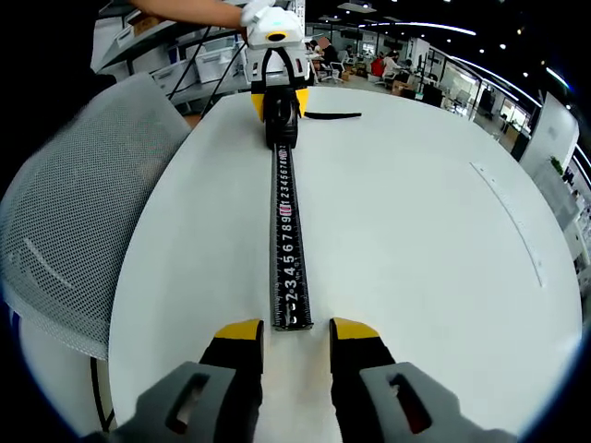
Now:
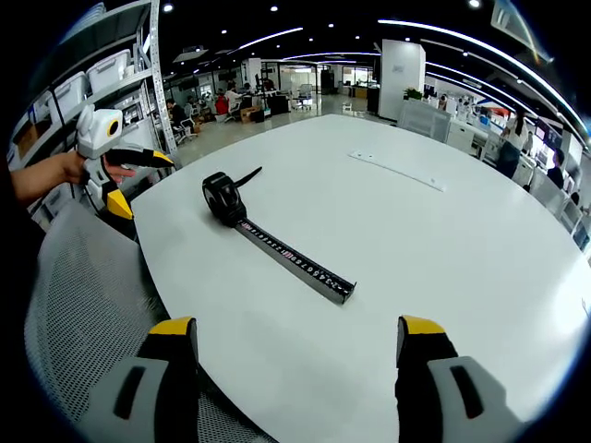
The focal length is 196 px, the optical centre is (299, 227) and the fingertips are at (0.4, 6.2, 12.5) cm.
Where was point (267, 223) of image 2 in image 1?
[308, 164]
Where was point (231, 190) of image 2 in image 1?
[283, 103]
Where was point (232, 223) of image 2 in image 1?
[271, 144]
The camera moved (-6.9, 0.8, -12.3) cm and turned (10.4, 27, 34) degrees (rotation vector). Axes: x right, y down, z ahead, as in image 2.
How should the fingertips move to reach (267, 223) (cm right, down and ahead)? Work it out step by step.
Same point in image 1: (308, 164)
Lens distortion: small
Without the rotation = (308, 164) rotated by (-10.4, -27, -34) degrees = (186, 229)
Disparity in x = 186 - 267 = -81 px
Pixels from centre = 186 - 299 = -113 px
Depth = (focal length · move right - pixels from centre · move ahead) / disparity = (196 · (-6.9) - (-113) · (-12.3)) / (-81) = (-1352.4 - 1389.9) / (-81) = -2742.3 / (-81) = 33.9 cm
Right of the camera ≈ -5.7 cm
Down from the camera ≈ -0.7 cm
From the fingertips = (right, down, depth) - fingertips = (-5.7, -0.7, 33.9) - (0.4, 6.2, 12.5) = (-6.1, -6.9, 21.4) cm
Between the fingers? no
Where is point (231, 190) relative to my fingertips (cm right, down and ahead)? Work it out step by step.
Same point in image 1: (283, 103)
Lens distortion: large, but it mostly cancels out here
Without the rotation = (283, 103) rotated by (-10.4, -27, -34) degrees = (117, 186)
Disparity in x = 117 - 231 = -114 px
Pixels from centre = 117 - 299 = -182 px
Depth = (focal length · move right - pixels from centre · move ahead) / disparity = (196 · (-6.9) - (-182) · (-12.3)) / (-114) = (-1352.4 - 2238.6) / (-114) = -3591 / (-114) = 31.5 cm
Right of the camera ≈ -11.7 cm
Down from the camera ≈ -6.3 cm
From the fingertips = (right, down, depth) - fingertips = (-11.7, -6.3, 31.5) - (0.4, 6.2, 12.5) = (-12.1, -12.5, 19.0) cm
Between the fingers? no
